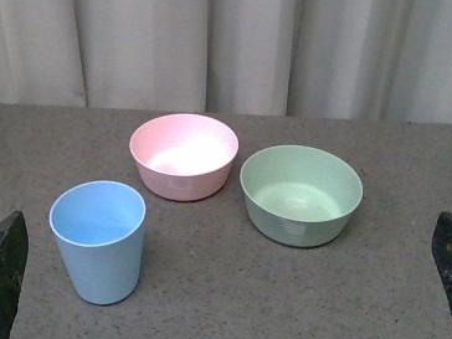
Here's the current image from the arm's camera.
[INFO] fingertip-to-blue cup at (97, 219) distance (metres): 0.35
